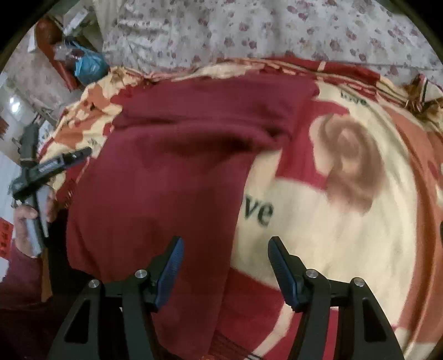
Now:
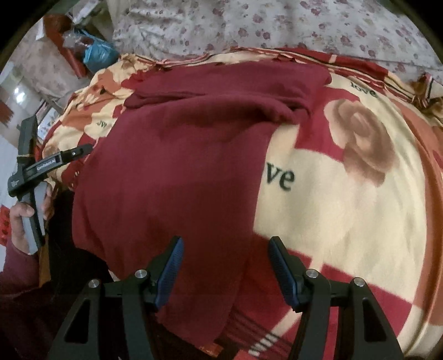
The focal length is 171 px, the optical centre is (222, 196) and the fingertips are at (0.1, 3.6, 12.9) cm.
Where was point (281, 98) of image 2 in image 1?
[262, 122]
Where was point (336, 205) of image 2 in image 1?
[316, 238]
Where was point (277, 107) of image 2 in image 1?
[258, 135]
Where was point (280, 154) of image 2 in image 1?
[260, 185]
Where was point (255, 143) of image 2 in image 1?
[235, 174]
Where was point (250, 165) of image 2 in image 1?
[229, 198]
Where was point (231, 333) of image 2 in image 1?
[216, 352]
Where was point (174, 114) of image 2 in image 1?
[159, 140]
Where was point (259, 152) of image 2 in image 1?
[238, 185]
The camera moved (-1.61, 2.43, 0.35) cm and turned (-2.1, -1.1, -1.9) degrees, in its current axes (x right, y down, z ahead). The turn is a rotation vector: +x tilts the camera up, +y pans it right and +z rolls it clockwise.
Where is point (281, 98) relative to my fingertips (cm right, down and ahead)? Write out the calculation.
Match in image 1: (262, 122)
Lens distortion: too large to triangulate
Estimated depth ~ 15.4 cm
Right of the camera ~ 6.2 cm
Down from the camera ~ -10.4 cm
Offset = (right, down, depth) - fingertips = (6.2, -10.4, 15.4) - (0.1, 3.6, 12.9) = (6.1, -14.0, 2.5) cm
Between the fingers? no
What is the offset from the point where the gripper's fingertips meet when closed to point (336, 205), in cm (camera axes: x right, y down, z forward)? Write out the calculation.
Match in image 1: (316, 238)
Lens distortion: too large to triangulate
Estimated depth ~ 11.7 cm
Right of the camera ~ 9.3 cm
Down from the camera ~ 0.8 cm
Offset = (right, down, depth) - fingertips = (9.3, 0.8, 11.7) - (0.1, 3.6, 12.9) = (9.2, -2.8, -1.2) cm
Between the fingers? no
